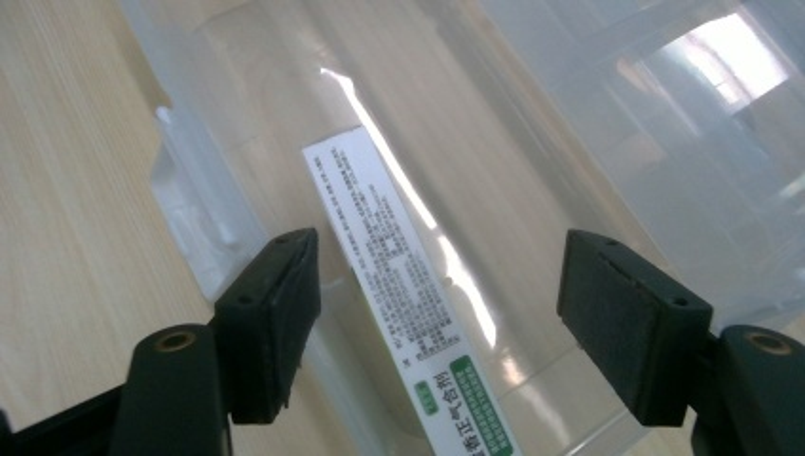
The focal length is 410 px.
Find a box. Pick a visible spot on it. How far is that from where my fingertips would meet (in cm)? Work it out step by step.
Where the fingertips would meet: at (434, 252), depth ≈ 11.2 cm
Box: at (380, 236), depth ≈ 15.2 cm
Forward = object depth - fingertip depth = 15.2 - 11.2 = 4.0 cm
Right of the fingertips ≈ -1.7 cm
Down from the fingertips ≈ -0.3 cm
Straight-line distance = sqrt(forward^2 + right^2 + down^2) = sqrt(4.0^2 + (-1.7)^2 + (-0.3)^2) = 4.4 cm
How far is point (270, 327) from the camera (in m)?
0.07
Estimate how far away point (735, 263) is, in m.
0.27
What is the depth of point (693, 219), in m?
0.27
